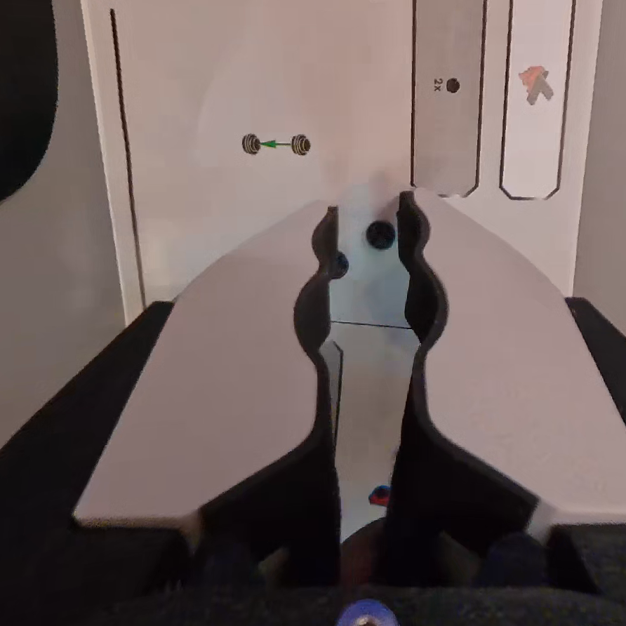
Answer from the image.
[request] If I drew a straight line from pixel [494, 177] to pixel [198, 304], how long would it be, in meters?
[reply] Best guess: 0.081 m.
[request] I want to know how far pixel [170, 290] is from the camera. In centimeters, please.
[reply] Pixel [170, 290] sits about 17.3 cm away.
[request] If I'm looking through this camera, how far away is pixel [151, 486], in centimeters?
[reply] 7.2 cm.
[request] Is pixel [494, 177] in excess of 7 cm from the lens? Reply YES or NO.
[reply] YES.
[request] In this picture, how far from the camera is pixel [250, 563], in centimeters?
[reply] Maybe 6.3 cm.
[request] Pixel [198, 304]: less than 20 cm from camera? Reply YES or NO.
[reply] YES.
